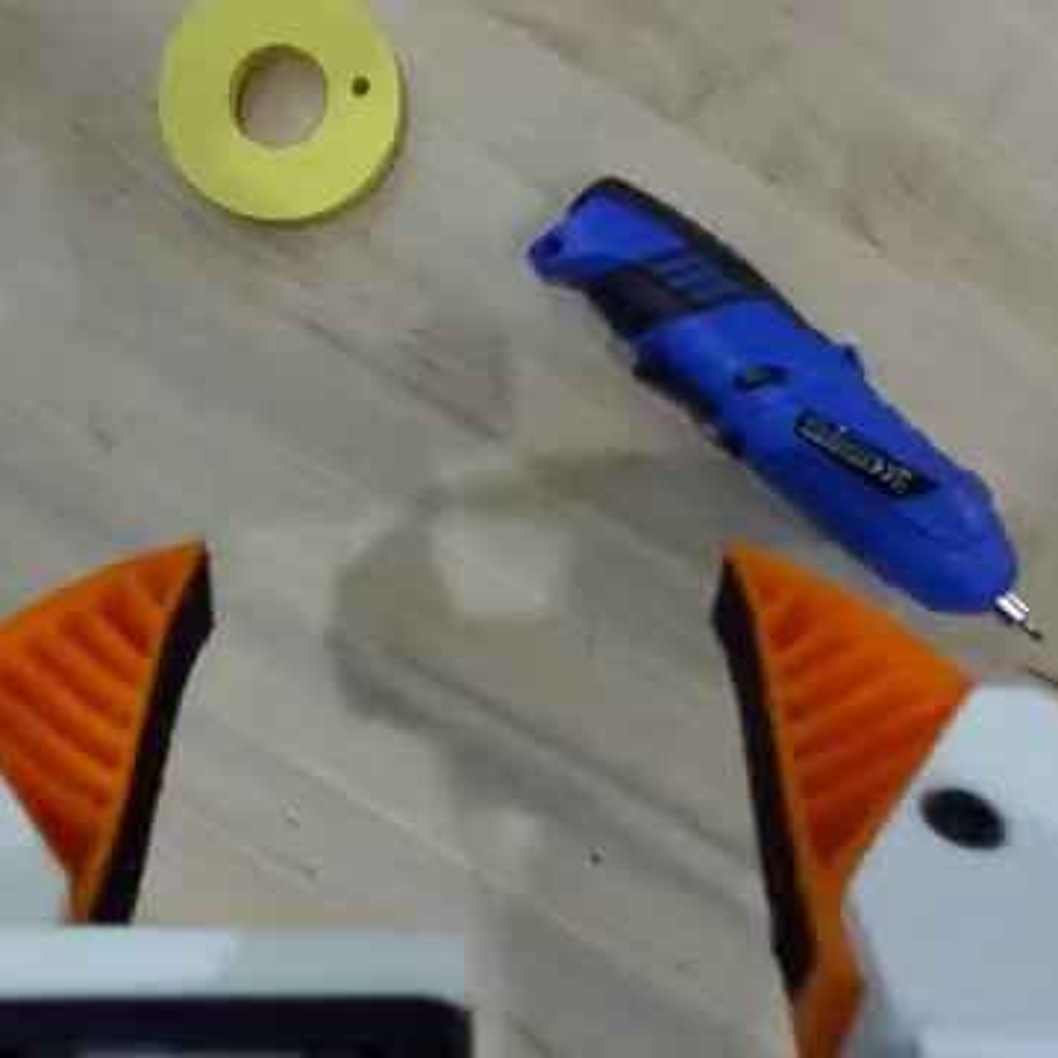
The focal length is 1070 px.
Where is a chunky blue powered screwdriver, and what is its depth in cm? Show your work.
Pixel: (733, 354)
Opposite edges: (568, 213), (1013, 587)
Size in the image = √((1013 − 568)² + (587 − 213)²) = 581 px
Physical size ≈ 19.5 cm
Distance from the camera = focal length × physical size / size in the image = 1070 × 19.5 / 581 = 35.9 cm
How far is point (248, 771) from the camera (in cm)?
42.1
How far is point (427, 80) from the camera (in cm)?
40.4
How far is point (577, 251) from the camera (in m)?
0.371
